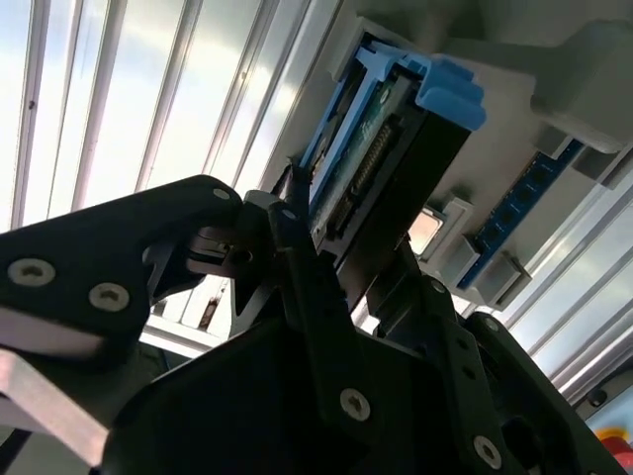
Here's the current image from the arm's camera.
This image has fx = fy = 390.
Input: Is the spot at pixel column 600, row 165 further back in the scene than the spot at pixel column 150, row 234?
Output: yes
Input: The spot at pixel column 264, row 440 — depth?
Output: 0.060 m
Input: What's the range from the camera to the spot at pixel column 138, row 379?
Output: 0.064 m
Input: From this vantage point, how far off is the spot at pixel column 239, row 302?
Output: 0.107 m
